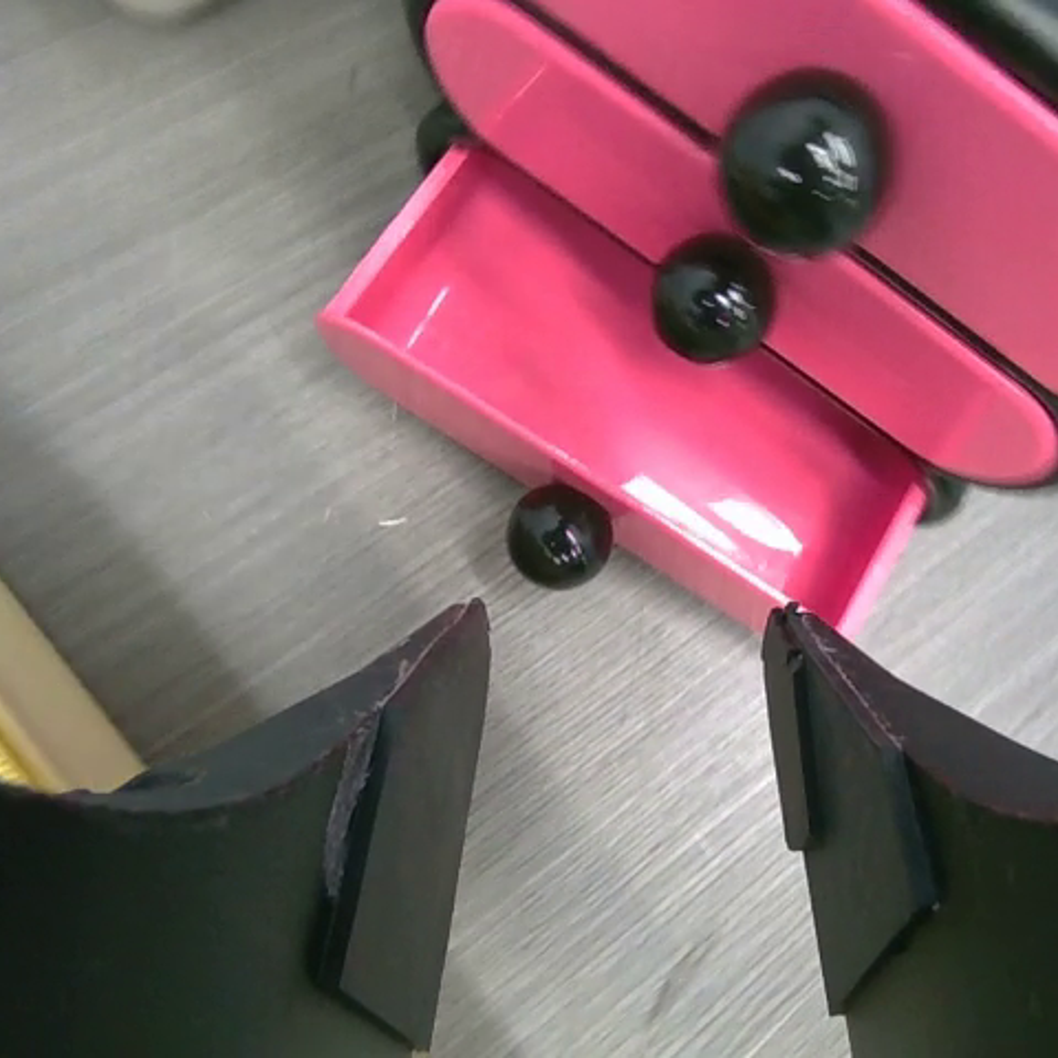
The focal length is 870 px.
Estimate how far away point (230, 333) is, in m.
0.271
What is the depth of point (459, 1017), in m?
0.252
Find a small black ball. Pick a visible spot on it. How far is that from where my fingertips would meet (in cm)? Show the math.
Where the fingertips would meet: at (630, 632), depth ≈ 14.9 cm
Small black ball: at (803, 155), depth ≈ 14.8 cm
Ahead = object depth − fingertip depth = 14.8 − 14.9 = -0.1 cm
Right of the fingertips ≈ 3.0 cm
Down from the fingertips ≈ -8.2 cm
Distance = √(ahead² + right² + down²) = √((-0.1)² + 3.0² + (-8.2)²) = 8.7 cm
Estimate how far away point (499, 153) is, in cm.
25.4
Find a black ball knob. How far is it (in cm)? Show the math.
Position in the image: (558, 530)
Opposite edges: (511, 514), (605, 561)
Apparent size = √((605 − 511)² + (561 − 514)²) = 105 px
Real size ≈ 3.0 cm
Distance = focal length × real size ÷ apparent size = 870 × 3.0 ÷ 105 = 24.9 cm
